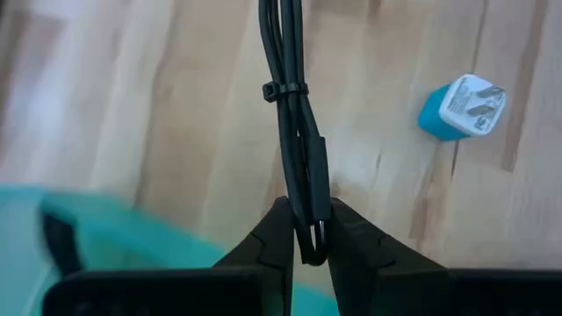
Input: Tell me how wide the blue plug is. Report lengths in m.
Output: Roughly 0.039 m.
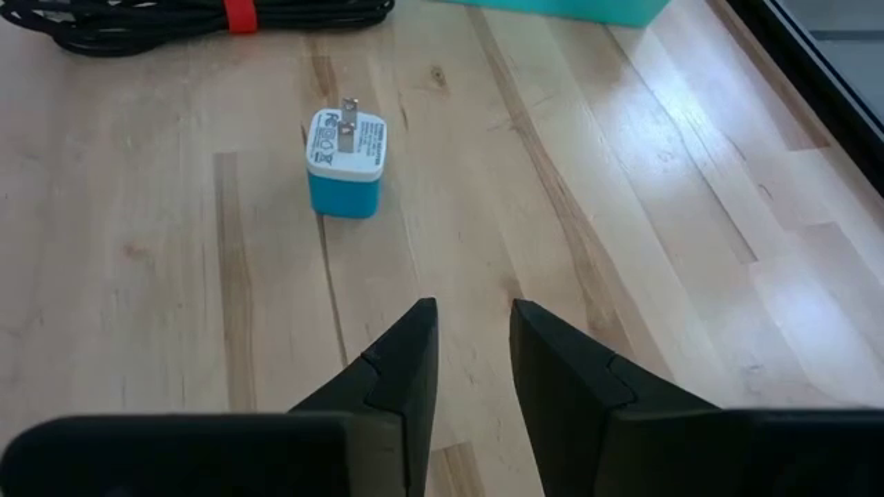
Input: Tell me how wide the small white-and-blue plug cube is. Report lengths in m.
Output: Roughly 0.031 m.
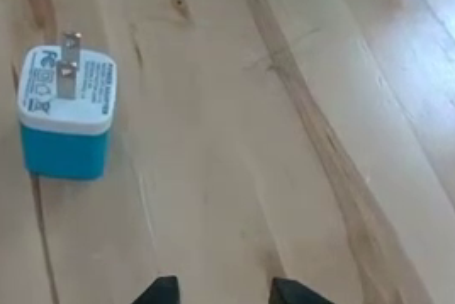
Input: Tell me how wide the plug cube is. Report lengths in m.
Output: Roughly 0.032 m.
